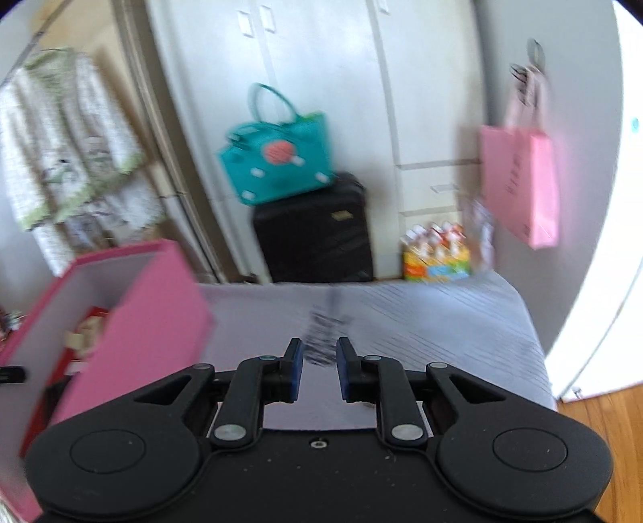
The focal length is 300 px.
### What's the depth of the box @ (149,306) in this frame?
225 millimeters

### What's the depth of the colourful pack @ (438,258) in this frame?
1032 millimeters

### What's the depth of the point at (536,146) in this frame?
449 millimeters

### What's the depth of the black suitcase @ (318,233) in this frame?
888 millimeters

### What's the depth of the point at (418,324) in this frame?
271 millimeters

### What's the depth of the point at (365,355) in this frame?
260 millimeters

